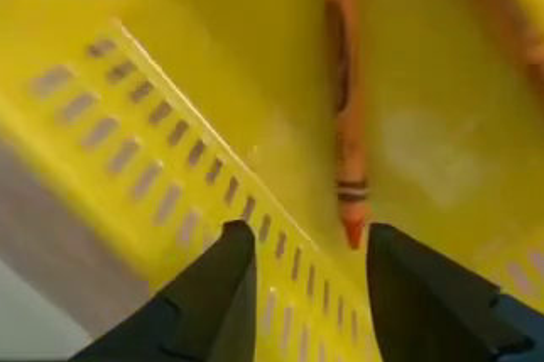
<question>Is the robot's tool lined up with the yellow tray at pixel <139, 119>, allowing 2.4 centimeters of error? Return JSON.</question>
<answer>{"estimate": false}</answer>
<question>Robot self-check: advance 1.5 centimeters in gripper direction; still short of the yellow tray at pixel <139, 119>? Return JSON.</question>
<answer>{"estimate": true}</answer>
